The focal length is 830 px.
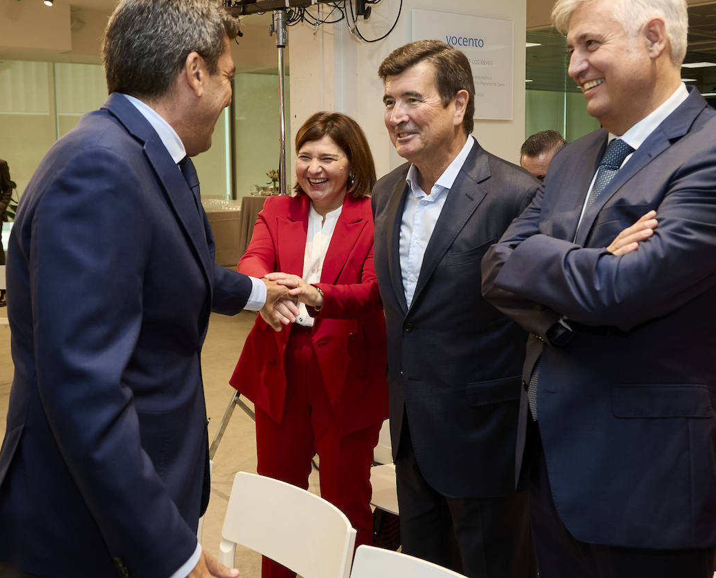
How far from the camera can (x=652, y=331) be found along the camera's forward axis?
1522 mm

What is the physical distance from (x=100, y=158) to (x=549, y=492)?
1065 mm

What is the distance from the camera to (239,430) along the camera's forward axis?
543 cm

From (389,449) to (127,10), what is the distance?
132 inches

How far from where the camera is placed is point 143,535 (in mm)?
1245

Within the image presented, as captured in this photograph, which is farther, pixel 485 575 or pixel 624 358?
pixel 485 575

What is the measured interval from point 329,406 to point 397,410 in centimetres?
47

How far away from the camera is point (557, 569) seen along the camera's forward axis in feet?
5.56

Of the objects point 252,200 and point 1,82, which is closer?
point 252,200

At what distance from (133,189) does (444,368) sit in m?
1.12

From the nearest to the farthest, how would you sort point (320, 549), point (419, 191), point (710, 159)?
point (710, 159) < point (320, 549) < point (419, 191)

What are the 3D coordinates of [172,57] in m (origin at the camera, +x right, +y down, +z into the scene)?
(-0.31, -0.39, 1.41)

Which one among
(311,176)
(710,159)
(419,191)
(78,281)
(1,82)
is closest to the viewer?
(78,281)

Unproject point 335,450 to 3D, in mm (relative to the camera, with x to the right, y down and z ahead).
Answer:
(-72, 534, 2730)

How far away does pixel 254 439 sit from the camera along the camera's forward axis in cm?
529

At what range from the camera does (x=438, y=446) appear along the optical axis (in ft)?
7.17

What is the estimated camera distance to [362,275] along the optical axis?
8.96ft

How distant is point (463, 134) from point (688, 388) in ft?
3.60

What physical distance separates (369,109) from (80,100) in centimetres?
1050

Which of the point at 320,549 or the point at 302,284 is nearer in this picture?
the point at 320,549

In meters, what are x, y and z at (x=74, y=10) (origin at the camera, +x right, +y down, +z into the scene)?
(-4.15, -4.09, 12.34)

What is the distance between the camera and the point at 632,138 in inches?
65.2

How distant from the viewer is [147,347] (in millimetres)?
1358
